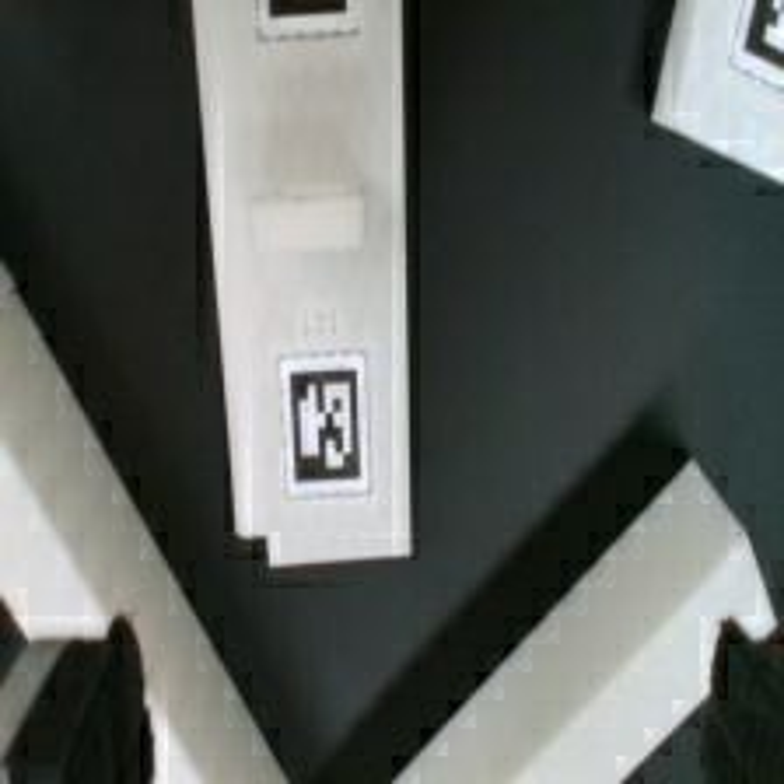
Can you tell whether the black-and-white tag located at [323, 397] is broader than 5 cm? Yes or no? No
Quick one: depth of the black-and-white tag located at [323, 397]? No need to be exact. 16 cm
